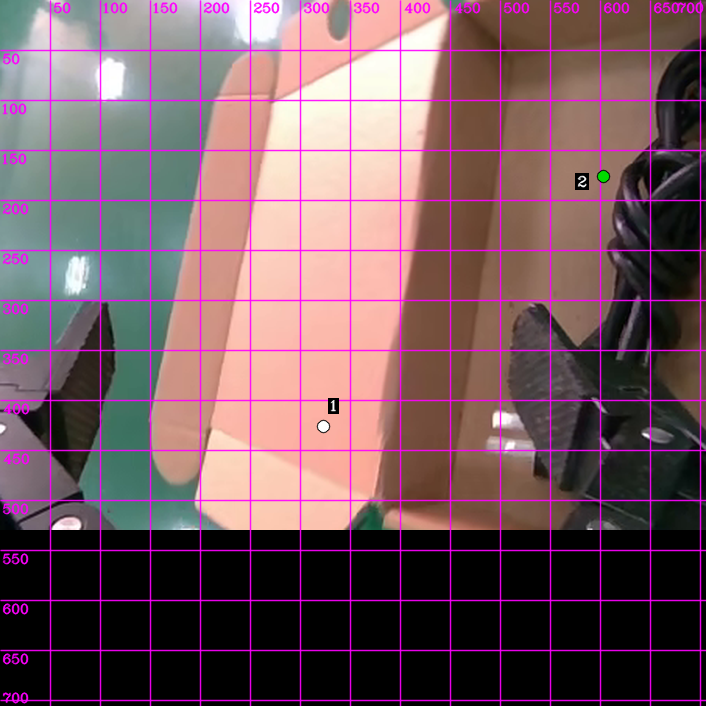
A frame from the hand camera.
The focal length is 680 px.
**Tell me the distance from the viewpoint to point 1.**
331 mm or so.

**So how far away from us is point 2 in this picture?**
It's 310 mm away.

